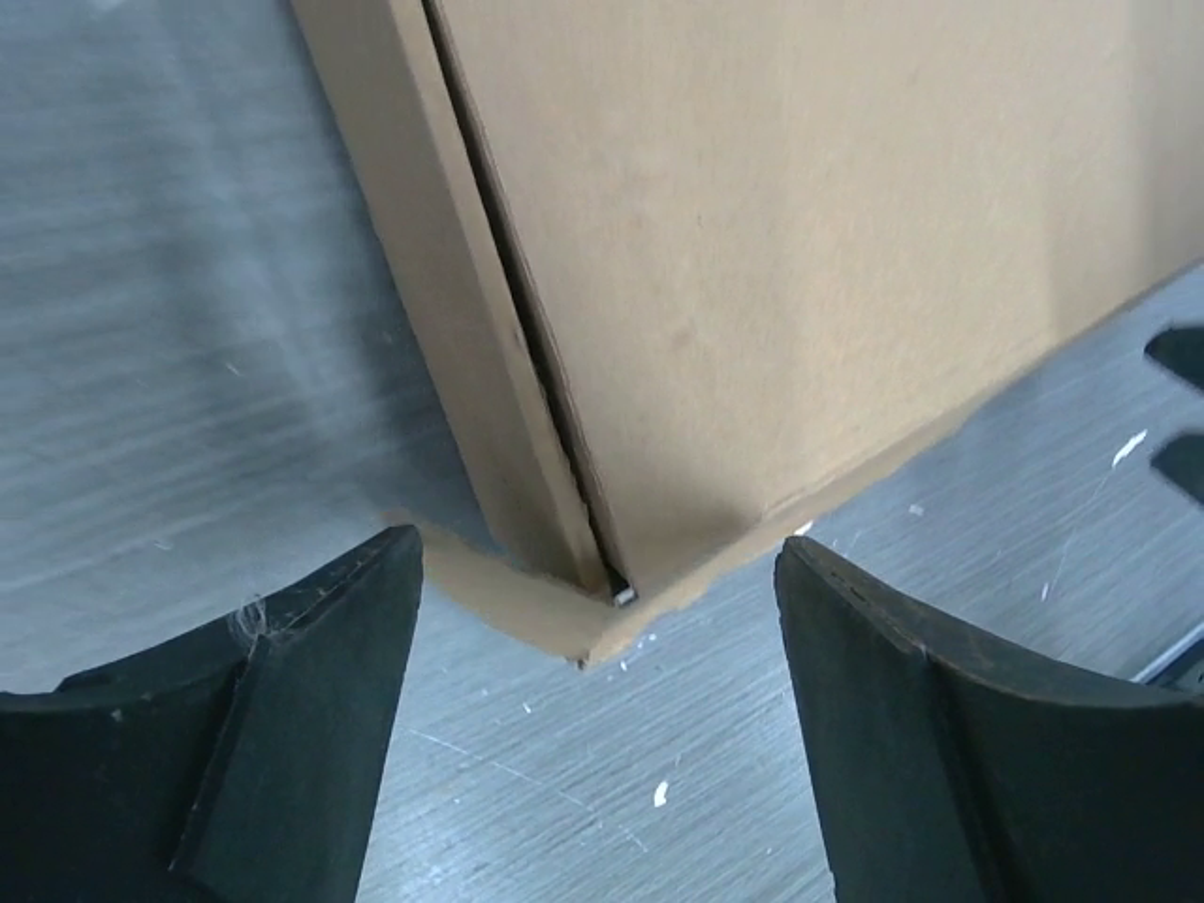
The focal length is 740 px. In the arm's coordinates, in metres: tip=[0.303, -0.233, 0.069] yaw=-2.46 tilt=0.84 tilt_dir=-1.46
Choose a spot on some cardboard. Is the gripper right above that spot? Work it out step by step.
Cardboard: pixel (721, 254)
Spot straight below the gripper: (592, 538)
Gap right in the image ≈ 0.024 m
Gap up in the image ≈ 0.057 m
Image right, in the arm's axes = (cos(yaw), sin(yaw)) = (cos(-2.46), sin(-2.46)) = (-0.777, -0.630)
Image up, in the arm's axes = (-sin(yaw), cos(yaw)) = (0.630, -0.777)
Move = gap right × image right + gap up × image up = 0.024 × (-0.777, -0.630) + 0.057 × (0.630, -0.777) = (0.017, -0.059) m
Goal = tip + move = (0.303, -0.233) + (0.017, -0.059) = (0.320, -0.292) m
Length of the move = √(0.017² + (-0.059)²) = 0.061 m
Lined up (within 0.02 m)? 0.061 ≥ 0.02, so no
